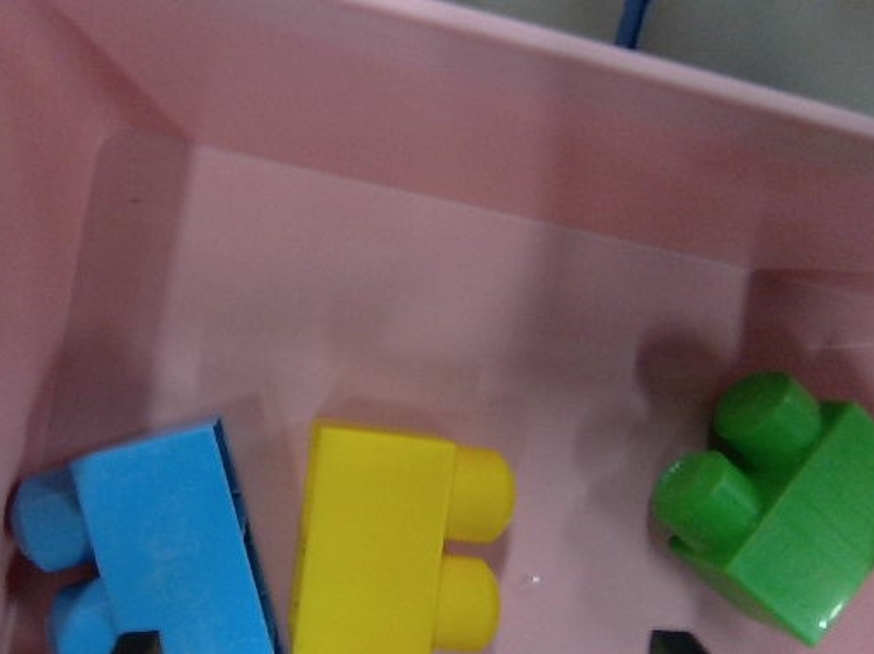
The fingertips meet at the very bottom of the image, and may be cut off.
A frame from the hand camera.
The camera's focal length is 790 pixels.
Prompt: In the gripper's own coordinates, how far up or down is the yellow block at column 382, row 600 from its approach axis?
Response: 2.6 cm down.

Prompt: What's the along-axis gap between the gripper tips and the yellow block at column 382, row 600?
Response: 7.9 cm.

